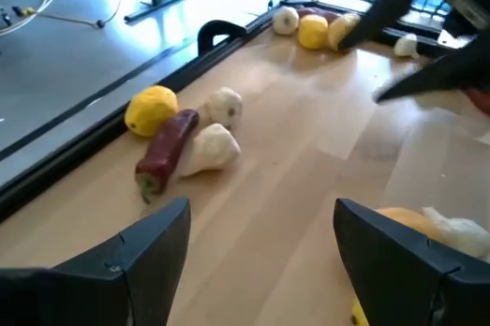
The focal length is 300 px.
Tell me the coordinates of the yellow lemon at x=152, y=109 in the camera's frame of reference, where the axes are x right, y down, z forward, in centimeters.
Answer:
-9.2, -5.7, 33.7
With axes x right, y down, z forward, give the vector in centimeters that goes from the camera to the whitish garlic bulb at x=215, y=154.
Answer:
-2.0, -0.6, 30.4
